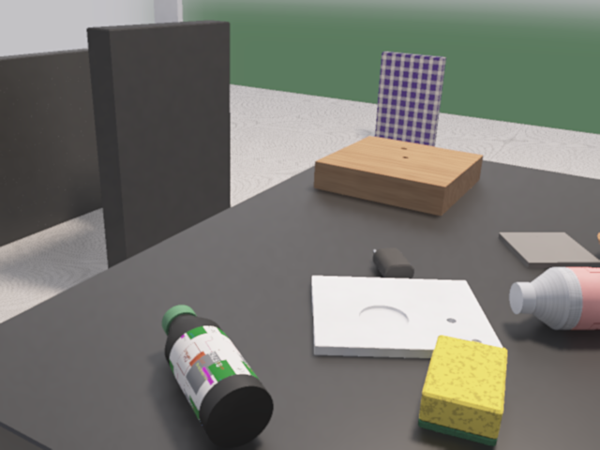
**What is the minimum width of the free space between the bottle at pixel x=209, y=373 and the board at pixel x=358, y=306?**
7.8 centimeters

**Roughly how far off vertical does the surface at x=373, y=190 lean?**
0°

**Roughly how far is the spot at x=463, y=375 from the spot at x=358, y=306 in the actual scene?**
15.6 centimeters

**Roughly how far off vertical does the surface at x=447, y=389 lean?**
90°

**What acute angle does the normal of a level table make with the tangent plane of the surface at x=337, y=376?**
90°

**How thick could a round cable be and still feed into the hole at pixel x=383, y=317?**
4.8 centimeters

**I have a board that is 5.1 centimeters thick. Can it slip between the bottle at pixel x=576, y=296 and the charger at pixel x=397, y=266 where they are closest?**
Yep

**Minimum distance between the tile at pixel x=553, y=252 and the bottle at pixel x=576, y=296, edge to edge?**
9.8 centimeters

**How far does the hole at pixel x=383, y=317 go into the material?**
0.4 centimeters

